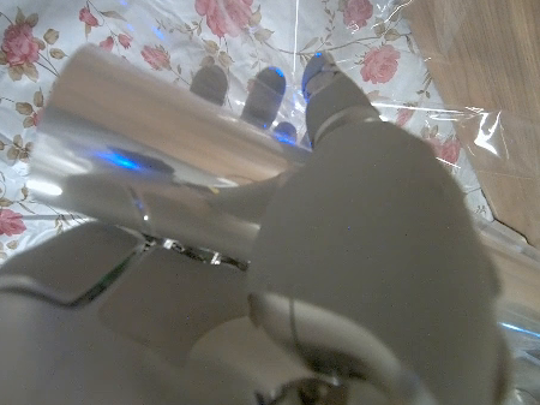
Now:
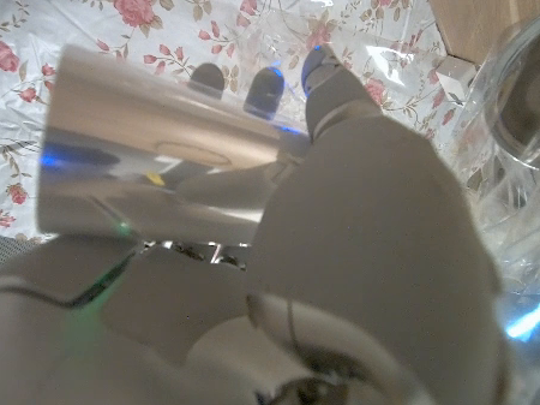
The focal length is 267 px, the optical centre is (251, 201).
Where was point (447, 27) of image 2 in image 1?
[493, 196]
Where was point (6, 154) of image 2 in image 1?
[58, 222]
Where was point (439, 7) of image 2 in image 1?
[485, 179]
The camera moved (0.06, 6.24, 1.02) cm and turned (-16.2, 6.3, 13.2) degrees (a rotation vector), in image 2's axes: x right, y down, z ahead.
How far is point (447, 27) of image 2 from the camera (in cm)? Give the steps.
Match in image 1: (493, 196)
Lens distortion: small, but non-square pixels can throw off triangulation
Depth by eye ≈ 58.4 cm
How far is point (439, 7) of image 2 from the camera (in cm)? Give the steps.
Match in image 1: (485, 179)
Lens distortion: small, but non-square pixels can throw off triangulation
Depth by eye ≈ 54.8 cm
